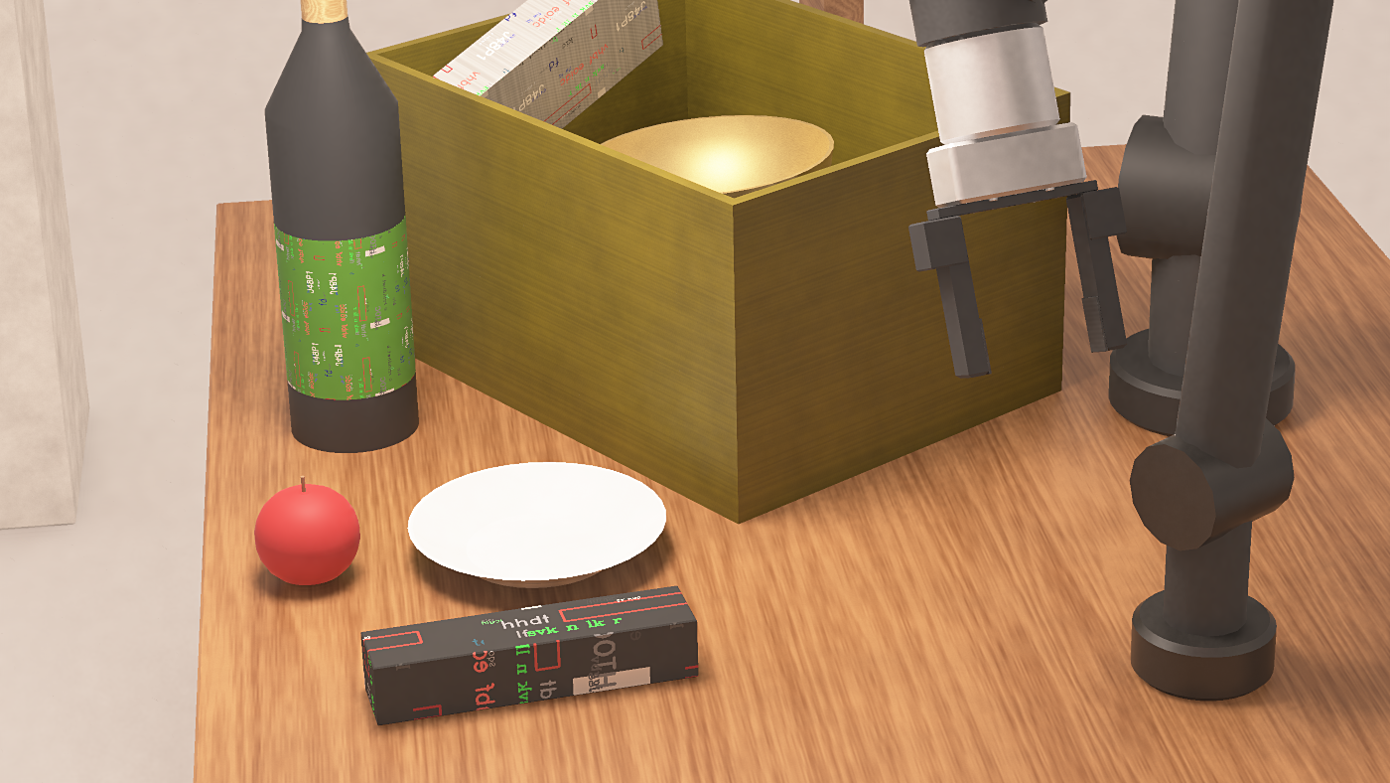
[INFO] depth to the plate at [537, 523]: 2.00m
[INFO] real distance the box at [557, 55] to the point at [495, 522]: 0.36m
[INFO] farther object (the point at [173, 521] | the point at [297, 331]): The point at [173, 521]
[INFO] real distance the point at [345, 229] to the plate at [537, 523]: 0.23m
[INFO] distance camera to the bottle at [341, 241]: 2.04m
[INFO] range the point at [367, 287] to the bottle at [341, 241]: 0.04m
